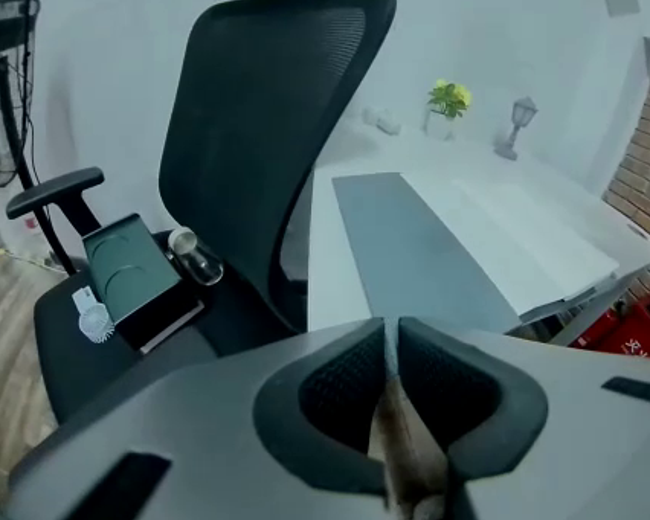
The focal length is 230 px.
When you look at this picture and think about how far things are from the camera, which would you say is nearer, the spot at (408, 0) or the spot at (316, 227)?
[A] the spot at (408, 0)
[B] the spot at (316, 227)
B
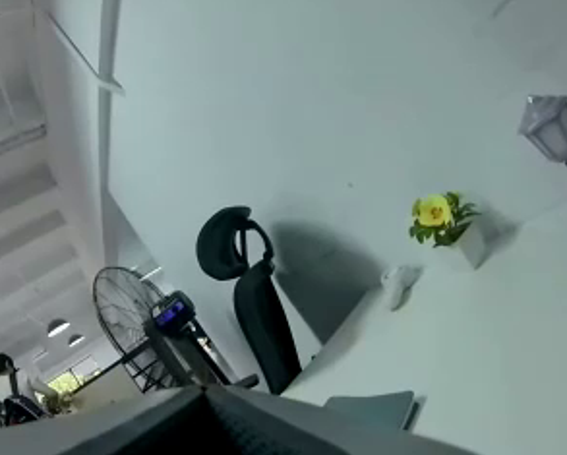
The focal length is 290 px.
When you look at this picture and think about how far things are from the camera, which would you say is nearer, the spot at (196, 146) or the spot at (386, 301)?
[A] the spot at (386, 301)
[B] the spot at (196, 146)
A
